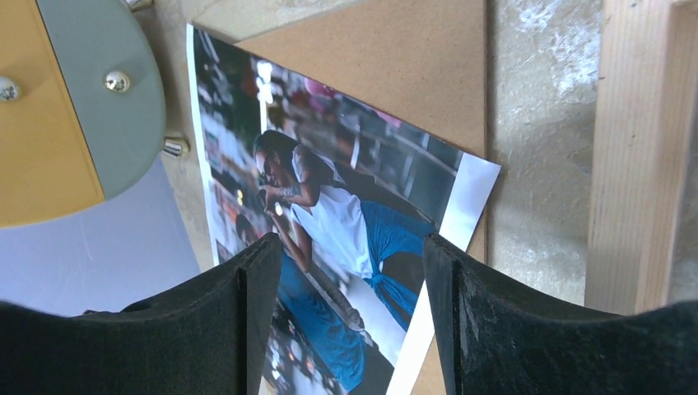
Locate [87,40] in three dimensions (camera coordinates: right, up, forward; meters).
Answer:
(-0.235, 0.143, 0.310)

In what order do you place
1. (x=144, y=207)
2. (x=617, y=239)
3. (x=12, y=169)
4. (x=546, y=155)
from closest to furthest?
1. (x=617, y=239)
2. (x=546, y=155)
3. (x=12, y=169)
4. (x=144, y=207)

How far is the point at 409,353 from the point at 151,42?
412mm

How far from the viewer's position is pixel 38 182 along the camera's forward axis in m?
0.304

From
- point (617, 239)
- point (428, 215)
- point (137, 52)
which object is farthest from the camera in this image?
point (137, 52)

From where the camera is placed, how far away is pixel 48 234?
0.458m

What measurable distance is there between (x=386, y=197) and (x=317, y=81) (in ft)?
0.258

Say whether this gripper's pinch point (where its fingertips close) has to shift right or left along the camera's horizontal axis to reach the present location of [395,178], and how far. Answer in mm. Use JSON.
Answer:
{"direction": "right", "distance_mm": 22}

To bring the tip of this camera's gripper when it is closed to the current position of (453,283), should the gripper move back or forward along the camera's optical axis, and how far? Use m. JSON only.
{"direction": "back", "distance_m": 0.046}

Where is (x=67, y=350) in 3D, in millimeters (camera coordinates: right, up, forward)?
(-35, -18, 43)

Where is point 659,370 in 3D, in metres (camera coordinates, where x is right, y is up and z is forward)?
(0.033, -0.018, 0.038)

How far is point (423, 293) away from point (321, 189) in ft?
0.302

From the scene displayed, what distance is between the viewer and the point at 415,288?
20.1 cm

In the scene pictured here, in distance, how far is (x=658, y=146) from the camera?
96mm

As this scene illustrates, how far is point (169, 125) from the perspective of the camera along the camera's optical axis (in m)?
0.425

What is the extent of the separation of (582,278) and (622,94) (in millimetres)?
73

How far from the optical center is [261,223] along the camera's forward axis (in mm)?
319

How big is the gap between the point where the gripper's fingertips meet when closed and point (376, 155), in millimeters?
59

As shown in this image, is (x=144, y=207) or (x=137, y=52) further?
(x=144, y=207)

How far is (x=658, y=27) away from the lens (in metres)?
0.086

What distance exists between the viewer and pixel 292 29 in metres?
0.211

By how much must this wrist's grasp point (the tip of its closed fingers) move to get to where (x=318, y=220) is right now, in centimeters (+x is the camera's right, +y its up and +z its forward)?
(-2.4, 0.4, 10.0)

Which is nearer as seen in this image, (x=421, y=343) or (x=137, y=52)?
(x=421, y=343)

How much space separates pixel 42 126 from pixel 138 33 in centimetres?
12.0

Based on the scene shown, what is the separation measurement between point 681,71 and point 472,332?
0.289 ft

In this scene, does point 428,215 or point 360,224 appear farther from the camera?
point 360,224

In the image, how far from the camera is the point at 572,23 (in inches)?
4.50
